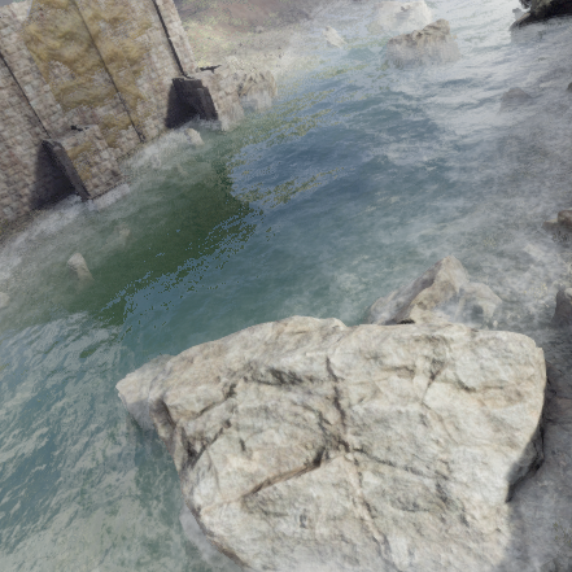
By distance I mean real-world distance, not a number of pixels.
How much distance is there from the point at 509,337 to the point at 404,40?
24.4 m

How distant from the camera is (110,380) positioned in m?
13.4

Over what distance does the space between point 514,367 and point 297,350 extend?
3539 mm

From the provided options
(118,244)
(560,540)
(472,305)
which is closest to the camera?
(560,540)

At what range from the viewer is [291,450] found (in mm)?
7433

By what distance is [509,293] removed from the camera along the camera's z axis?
33.2ft

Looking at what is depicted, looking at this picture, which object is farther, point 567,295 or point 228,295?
point 228,295

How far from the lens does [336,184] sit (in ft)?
60.7

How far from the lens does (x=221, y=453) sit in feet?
24.9

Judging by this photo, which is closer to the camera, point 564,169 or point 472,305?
point 472,305

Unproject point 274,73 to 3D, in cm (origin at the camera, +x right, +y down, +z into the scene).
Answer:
(-90, -1581, 2931)

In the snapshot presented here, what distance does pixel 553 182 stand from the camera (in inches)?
484

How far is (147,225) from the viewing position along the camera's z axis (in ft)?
64.2

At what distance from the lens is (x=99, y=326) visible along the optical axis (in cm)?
1531

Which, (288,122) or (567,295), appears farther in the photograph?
(288,122)

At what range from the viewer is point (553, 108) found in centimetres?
1524

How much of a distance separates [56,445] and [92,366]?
265 centimetres

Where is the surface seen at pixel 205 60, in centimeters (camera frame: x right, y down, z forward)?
(-644, -1804, 3114)

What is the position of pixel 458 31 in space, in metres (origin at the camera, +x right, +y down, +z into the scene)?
(11.74, -17.45, 27.48)

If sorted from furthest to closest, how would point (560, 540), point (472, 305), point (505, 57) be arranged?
point (505, 57)
point (472, 305)
point (560, 540)

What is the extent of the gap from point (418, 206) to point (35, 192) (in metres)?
19.6

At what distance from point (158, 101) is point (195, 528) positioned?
24486 millimetres

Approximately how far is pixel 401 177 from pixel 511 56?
10.4m
